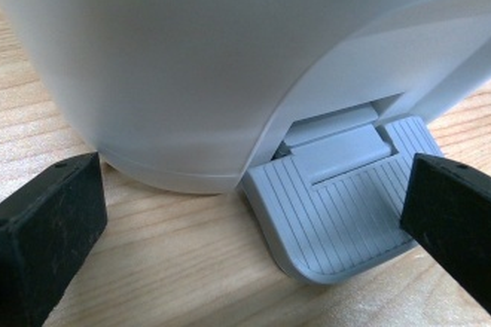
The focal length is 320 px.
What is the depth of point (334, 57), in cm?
5.8
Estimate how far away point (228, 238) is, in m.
0.104
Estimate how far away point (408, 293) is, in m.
0.102
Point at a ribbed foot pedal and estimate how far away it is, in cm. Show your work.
Pixel: (326, 207)
Edge pixels: (263, 228), (439, 151)
Size in pixels = sqrt((439 - 263)**2 + (228 - 151)**2) = 192 px
Actual size ~ 6.1 cm
Depth = focal length * actual size / size in pixels = 320 * 6.1 / 192 = 10.2 cm
